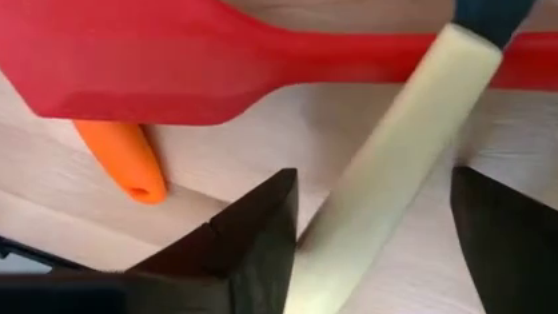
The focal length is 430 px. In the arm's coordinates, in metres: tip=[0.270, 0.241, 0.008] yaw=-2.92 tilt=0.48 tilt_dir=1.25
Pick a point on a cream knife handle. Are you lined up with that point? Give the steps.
Cream knife handle: pixel (354, 222)
Where the gripper would land: (374, 186)
Gap right in the image ~ -0.001 m
Gap up in the image ~ 0.014 m, after correcting for the viewing angle (in raw pixels, the point is below the landing spot)
Image right, in the arm's axes = (cos(yaw), sin(yaw)) = (cos(-2.92), sin(-2.92)) = (-0.976, -0.220)
Image up, in the arm's axes = (-sin(yaw), cos(yaw)) = (0.220, -0.976)
Move = gap right * image right + gap up * image up = -0.001 * (-0.976, -0.220) + 0.014 * (0.220, -0.976) = (0.004, -0.013) m
New position = tip + move = (0.270, 0.241) + (0.004, -0.013) = (0.274, 0.228) m
Length of the move = sqrt(0.004**2 + (-0.013)**2) = 0.014 m
Lined up (within 0.02 m)? 0.014 < 0.02, so yes
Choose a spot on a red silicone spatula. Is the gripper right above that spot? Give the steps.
Red silicone spatula: pixel (114, 46)
Where the gripper would land: (374, 186)
Gap right in the image ~ -0.055 m
Gap up in the image ~ 0.038 m
Image right, in the arm's axes = (cos(yaw), sin(yaw)) = (cos(-2.92), sin(-2.92)) = (-0.976, -0.220)
Image up, in the arm's axes = (-sin(yaw), cos(yaw)) = (0.220, -0.976)
Move = gap right * image right + gap up * image up = -0.055 * (-0.976, -0.220) + 0.038 * (0.220, -0.976) = (0.062, -0.025) m
New position = tip + move = (0.270, 0.241) + (0.062, -0.025) = (0.332, 0.216) m
Length of the move = sqrt(0.062**2 + (-0.025)**2) = 0.067 m
Lined up (within 0.02 m)? 0.067 >= 0.02, so no
